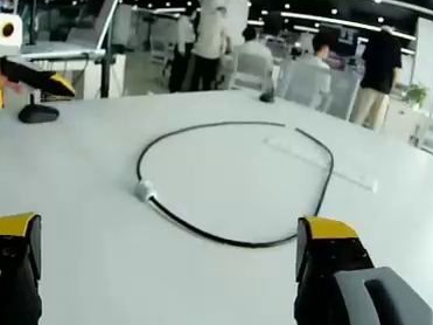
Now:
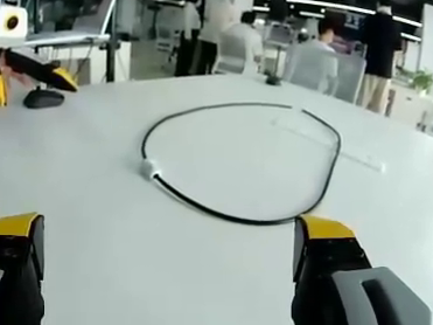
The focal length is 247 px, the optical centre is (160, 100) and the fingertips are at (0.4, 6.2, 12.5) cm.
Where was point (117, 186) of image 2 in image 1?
[111, 206]
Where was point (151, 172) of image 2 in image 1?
[146, 194]
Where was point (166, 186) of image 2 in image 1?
[161, 208]
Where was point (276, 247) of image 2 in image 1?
[268, 267]
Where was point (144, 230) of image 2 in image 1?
[139, 253]
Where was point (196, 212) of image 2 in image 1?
[191, 234]
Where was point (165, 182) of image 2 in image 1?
[160, 205]
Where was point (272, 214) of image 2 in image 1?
[266, 236]
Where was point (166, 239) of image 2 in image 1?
[161, 261]
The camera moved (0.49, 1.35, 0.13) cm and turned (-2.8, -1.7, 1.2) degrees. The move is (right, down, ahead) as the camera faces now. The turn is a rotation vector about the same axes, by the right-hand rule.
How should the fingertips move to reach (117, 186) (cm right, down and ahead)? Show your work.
Same point in image 1: (111, 206)
Lens distortion: too large to triangulate
Estimated depth ≈ 28.9 cm
Right of the camera ≈ -5.4 cm
Down from the camera ≈ 10.6 cm
Offset = (right, down, depth) − fingertips = (-5.4, 10.6, 28.9) − (0.4, 6.2, 12.5) = (-5.8, 4.4, 16.4) cm
Between the fingers? no
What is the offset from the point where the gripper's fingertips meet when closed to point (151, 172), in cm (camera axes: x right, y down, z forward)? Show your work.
Same point in image 1: (146, 194)
Lens distortion: small
Corrected for the turn = (146, 194) rotated by (2.8, 1.7, -1.2) degrees = (155, 181)
Parallax in y = 181 − 172 = 9 px, too small to triangulate
Estimated depth ≈ 30.9 cm
Right of the camera ≈ -1.3 cm
Down from the camera ≈ 9.3 cm
Offset = (right, down, depth) − fingertips = (-1.3, 9.3, 30.9) − (0.4, 6.2, 12.5) = (-1.7, 3.1, 18.4) cm
Between the fingers? no
